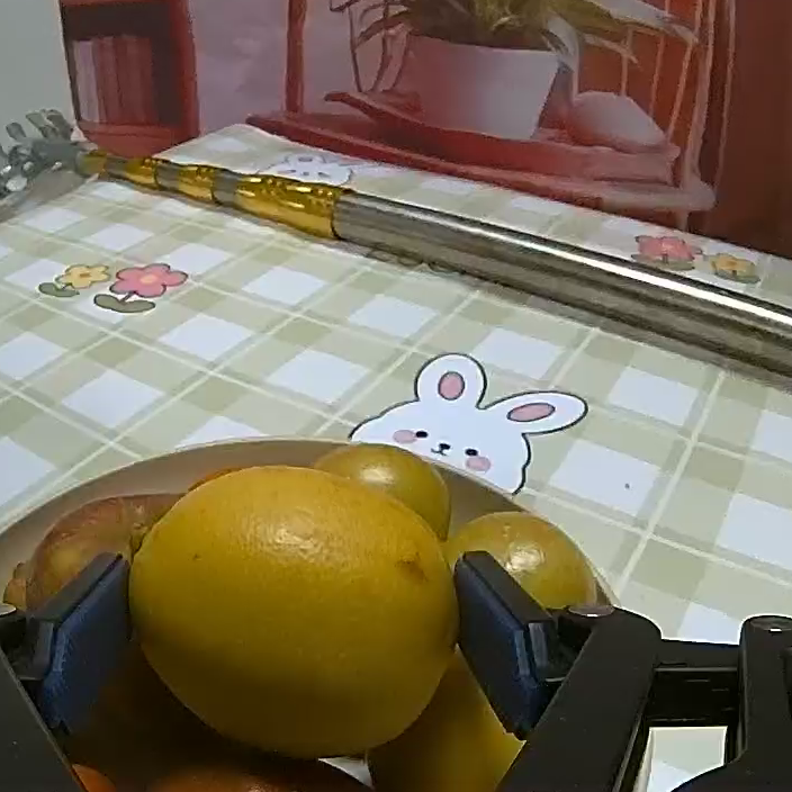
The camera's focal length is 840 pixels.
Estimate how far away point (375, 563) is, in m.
0.124
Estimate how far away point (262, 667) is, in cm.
12.0
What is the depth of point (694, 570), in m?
0.253
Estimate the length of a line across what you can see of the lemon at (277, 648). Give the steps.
Physical span ~ 4.7 cm
Endpoints: (243, 743), (341, 477)
Span in the image = sqrt((341 - 243)**2 + (743 - 477)**2) = 283 px
